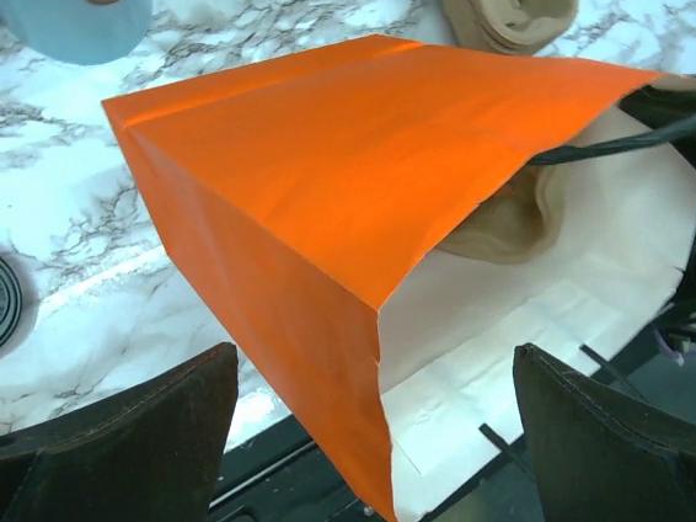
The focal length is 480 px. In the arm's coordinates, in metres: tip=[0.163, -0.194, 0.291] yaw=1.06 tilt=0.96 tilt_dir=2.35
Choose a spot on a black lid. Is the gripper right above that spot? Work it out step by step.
Black lid: at (9, 285)
Going straight down, the gripper lands at: (269, 323)
Error right in the picture ≈ -0.182 m
Error up in the picture ≈ 0.030 m
Picture right, in the arm's axes = (cos(yaw), sin(yaw)) = (cos(1.06), sin(1.06)) = (0.489, 0.872)
Picture up, in the arm's axes = (-sin(yaw), cos(yaw)) = (-0.872, 0.489)
Move = error right × picture right + error up × picture up = -0.182 × (0.489, 0.872) + 0.030 × (-0.872, 0.489) = (-0.115, -0.144) m
Target = tip + move = (0.163, -0.194) + (-0.115, -0.144) = (0.048, -0.338) m
Length of the move = √((-0.115)² + (-0.144)²) = 0.184 m
Lined up (within 0.02 m)? 0.184 ≥ 0.02, so no
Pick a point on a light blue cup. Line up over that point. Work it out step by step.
Light blue cup: at (75, 30)
Going straight down, the gripper lands at: (269, 323)
Error right in the picture ≈ -0.134 m
Error up in the picture ≈ 0.199 m
Picture right, in the arm's axes = (cos(yaw), sin(yaw)) = (cos(1.06), sin(1.06)) = (0.489, 0.872)
Picture up, in the arm's axes = (-sin(yaw), cos(yaw)) = (-0.872, 0.489)
Move = error right × picture right + error up × picture up = -0.134 × (0.489, 0.872) + 0.199 × (-0.872, 0.489) = (-0.239, -0.020) m
Target = tip + move = (0.163, -0.194) + (-0.239, -0.020) = (-0.076, -0.214) m
Length of the move = √((-0.239)² + (-0.020)²) = 0.240 m
Already lined up (within 0.02 m)? 0.240 ≥ 0.02, so no
